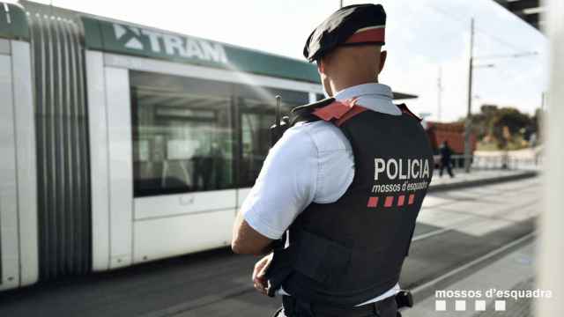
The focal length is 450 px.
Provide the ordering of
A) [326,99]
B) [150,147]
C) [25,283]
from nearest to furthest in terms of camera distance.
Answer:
[326,99] < [25,283] < [150,147]

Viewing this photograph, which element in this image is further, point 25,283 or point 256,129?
point 256,129

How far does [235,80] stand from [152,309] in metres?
3.32

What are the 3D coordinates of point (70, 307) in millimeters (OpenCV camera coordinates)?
(-2093, 1475, 4445)

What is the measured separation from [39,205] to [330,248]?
421 cm

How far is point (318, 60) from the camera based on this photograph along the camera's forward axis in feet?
5.04

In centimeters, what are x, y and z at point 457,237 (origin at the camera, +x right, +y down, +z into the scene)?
(320, 144, 820)

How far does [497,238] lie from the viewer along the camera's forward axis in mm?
8188

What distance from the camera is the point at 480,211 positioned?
11508 millimetres

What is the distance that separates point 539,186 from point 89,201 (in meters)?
4.88

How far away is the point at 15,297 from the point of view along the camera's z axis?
4.73 m

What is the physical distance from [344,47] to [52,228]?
4.38m

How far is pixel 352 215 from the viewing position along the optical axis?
1.44 metres

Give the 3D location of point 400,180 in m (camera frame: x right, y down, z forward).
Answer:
(0.41, 0.08, 1.57)

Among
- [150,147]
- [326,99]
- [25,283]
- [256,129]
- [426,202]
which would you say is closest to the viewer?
[326,99]

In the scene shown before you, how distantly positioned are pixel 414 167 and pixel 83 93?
14.4 ft

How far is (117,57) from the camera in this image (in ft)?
17.1

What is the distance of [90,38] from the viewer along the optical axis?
197 inches

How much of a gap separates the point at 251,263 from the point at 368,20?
16.9 ft

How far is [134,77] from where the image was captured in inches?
211

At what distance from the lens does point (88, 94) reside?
5008 mm

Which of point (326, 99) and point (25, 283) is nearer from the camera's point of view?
point (326, 99)
